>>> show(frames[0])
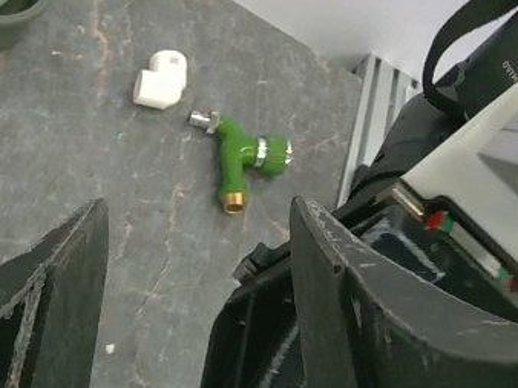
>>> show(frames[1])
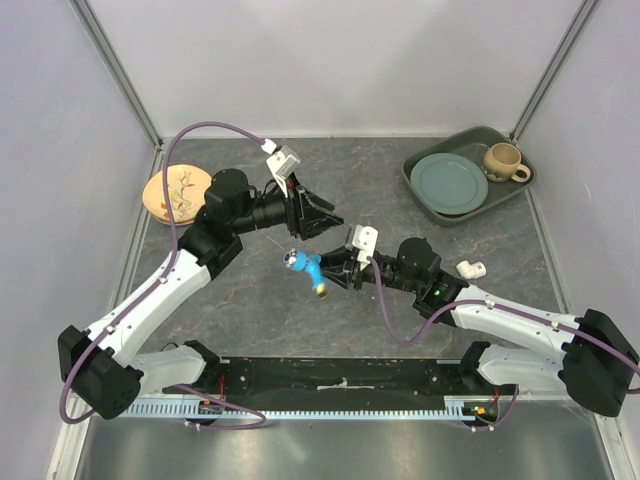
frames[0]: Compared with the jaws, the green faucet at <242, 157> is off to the right.
